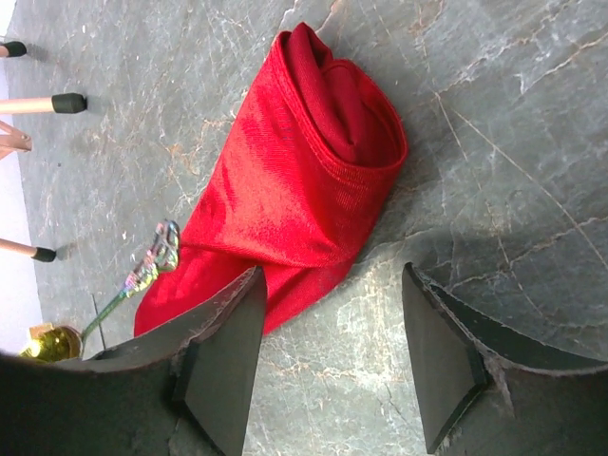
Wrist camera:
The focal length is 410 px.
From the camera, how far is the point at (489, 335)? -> ~8.2 cm
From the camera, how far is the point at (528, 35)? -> ~11.1 cm
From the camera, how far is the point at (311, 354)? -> ~20.1 cm
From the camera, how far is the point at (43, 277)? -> ~70.9 cm
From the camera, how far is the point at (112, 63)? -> ~36.0 cm
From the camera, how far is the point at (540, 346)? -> ~7.6 cm
